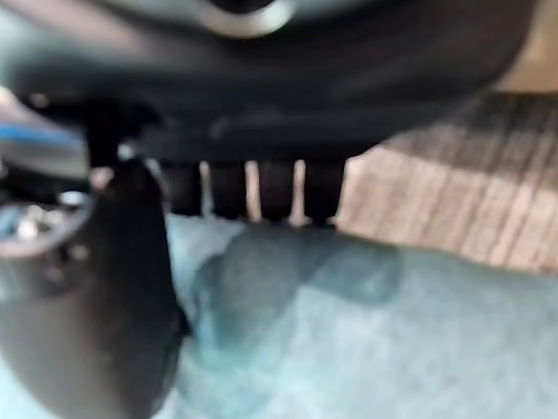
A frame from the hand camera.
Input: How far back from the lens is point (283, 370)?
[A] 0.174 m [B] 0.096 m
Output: B
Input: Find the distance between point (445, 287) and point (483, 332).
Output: 0.016 m
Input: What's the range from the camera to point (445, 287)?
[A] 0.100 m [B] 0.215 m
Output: A
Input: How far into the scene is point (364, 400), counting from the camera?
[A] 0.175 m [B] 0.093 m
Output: B
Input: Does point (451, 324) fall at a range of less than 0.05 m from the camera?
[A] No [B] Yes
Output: A
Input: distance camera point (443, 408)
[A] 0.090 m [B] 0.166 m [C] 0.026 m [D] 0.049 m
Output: A
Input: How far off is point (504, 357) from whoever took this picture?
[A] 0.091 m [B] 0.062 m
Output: A
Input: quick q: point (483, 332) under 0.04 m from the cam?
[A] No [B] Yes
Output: A
